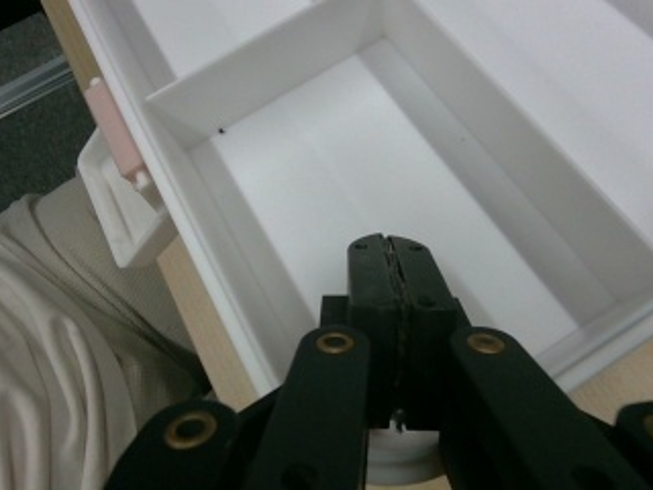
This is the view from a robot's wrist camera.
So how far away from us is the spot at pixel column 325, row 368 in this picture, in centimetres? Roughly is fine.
7 cm
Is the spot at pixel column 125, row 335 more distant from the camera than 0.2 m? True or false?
true
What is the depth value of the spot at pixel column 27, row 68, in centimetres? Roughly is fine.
116 cm
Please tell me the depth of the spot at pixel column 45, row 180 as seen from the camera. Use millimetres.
1043 mm
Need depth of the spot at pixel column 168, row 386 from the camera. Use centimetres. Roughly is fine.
32 cm
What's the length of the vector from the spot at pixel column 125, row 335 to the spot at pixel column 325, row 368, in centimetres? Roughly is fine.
30 cm
